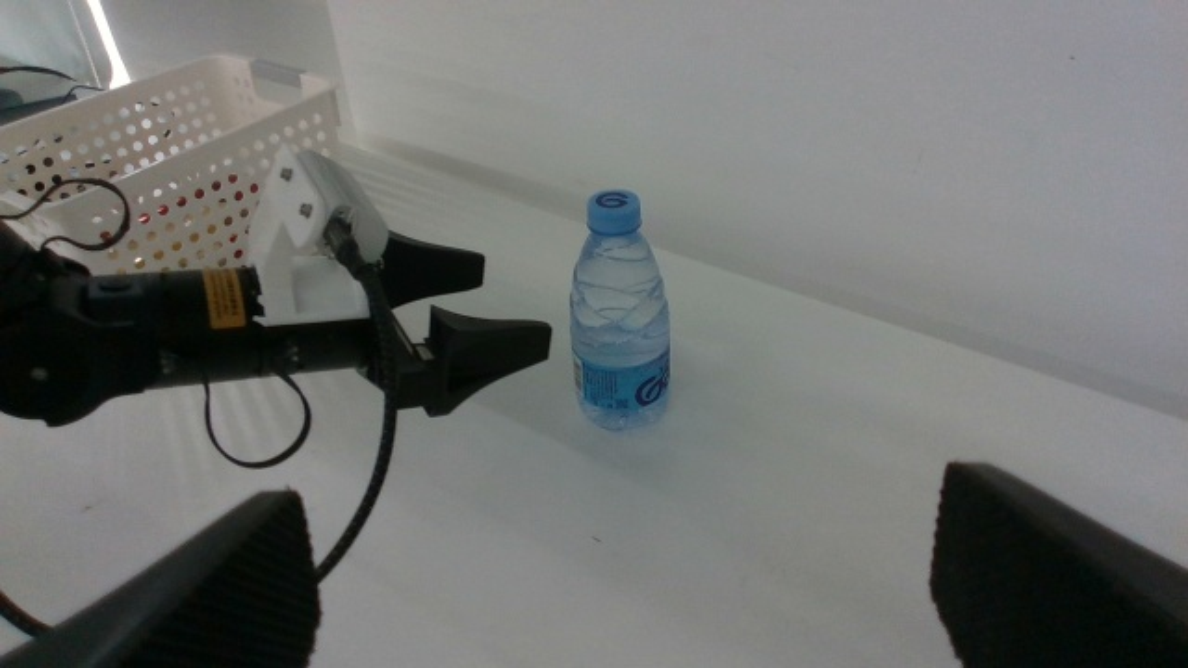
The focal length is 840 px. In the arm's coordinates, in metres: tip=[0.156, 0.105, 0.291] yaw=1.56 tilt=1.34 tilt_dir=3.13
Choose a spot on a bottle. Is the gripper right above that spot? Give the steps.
Bottle: at (622, 316)
Spot straight below the gripper: below the picture
Offset right in the picture ≈ 0.009 m
Offset up in the picture ≈ 0.365 m
Picture right, in the arm's axes = (cos(yaw), sin(yaw)) = (cos(1.56), sin(1.56)) = (0.011, 1.000)
Picture up, in the arm's axes = (-sin(yaw), cos(yaw)) = (-1.000, 0.011)
Move = offset right * picture right + offset up * picture up = 0.009 * (0.011, 1.000) + 0.365 * (-1.000, 0.011) = (-0.365, 0.013) m
New position = tip + move = (0.156, 0.105) + (-0.365, 0.013) = (-0.209, 0.118) m
Length of the move = sqrt((-0.365)^2 + 0.013^2) = 0.365 m
Lined up (within 0.02 m)? 0.365 >= 0.02, so no
